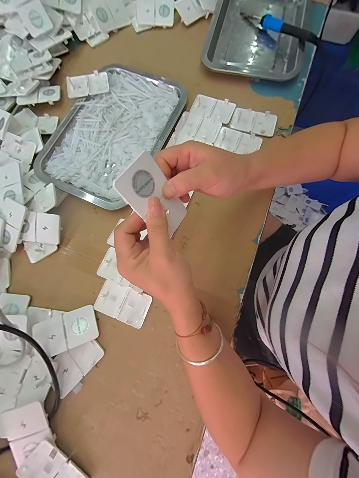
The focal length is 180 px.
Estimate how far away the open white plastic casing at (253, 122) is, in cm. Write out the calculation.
Edges: (232, 116), (275, 126)
True size ≈ 8.9 cm
Size in pixels = sqrt((275 - 232)^2 + (126 - 116)^2) = 44 px
Depth = focal length * true size / size in pixels = 180 * 8.9 / 44 = 36.4 cm
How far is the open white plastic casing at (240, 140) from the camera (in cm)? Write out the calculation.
Edges: (217, 136), (259, 148)
True size ≈ 8.5 cm
Size in pixels = sqrt((259 - 217)^2 + (148 - 136)^2) = 44 px
Depth = focal length * true size / size in pixels = 180 * 8.5 / 44 = 34.8 cm
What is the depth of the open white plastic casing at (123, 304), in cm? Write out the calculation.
Edges: (99, 293), (146, 314)
True size ≈ 8.5 cm
Size in pixels = sqrt((146 - 99)^2 + (314 - 293)^2) = 51 px
Depth = focal length * true size / size in pixels = 180 * 8.5 / 51 = 30.0 cm
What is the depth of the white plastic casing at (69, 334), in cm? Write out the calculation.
Edges: (32, 337), (94, 311)
True size ≈ 10.3 cm
Size in pixels = sqrt((94 - 32)^2 + (337 - 311)^2) = 67 px
Depth = focal length * true size / size in pixels = 180 * 10.3 / 67 = 27.7 cm
